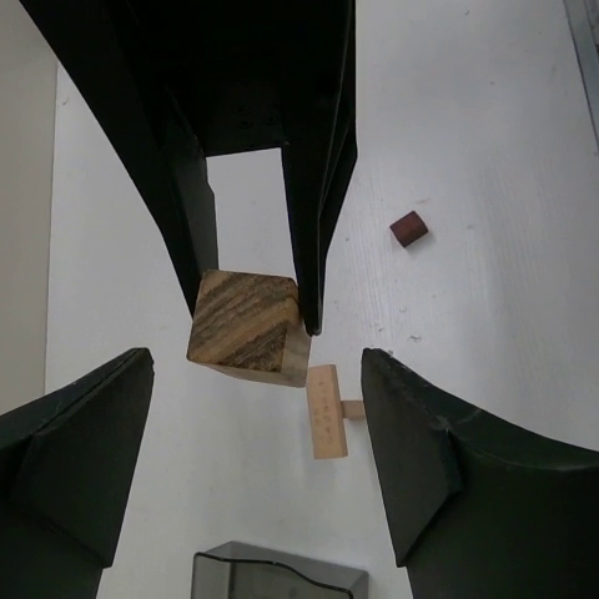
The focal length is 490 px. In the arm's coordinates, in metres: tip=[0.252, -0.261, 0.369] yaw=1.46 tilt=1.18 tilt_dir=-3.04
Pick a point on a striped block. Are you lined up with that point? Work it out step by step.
Striped block: pixel (247, 327)
Going straight down, the gripper lands at: (252, 359)
Error right in the picture ≈ 0.000 m
Error up in the picture ≈ 0.009 m
Picture right, in the arm's axes = (cos(yaw), sin(yaw)) = (cos(1.46), sin(1.46)) = (0.111, 0.994)
Picture up, in the arm's axes = (-sin(yaw), cos(yaw)) = (-0.994, 0.111)
Move = error right × picture right + error up × picture up = 0.000 × (0.111, 0.994) + 0.009 × (-0.994, 0.111) = (-0.009, 0.001) m
Target = tip + move = (0.252, -0.261) + (-0.009, 0.001) = (0.243, -0.260) m
Length of the move = √((-0.009)² + 0.001²) = 0.009 m
Lined up (within 0.02 m)? 0.009 < 0.02, so yes
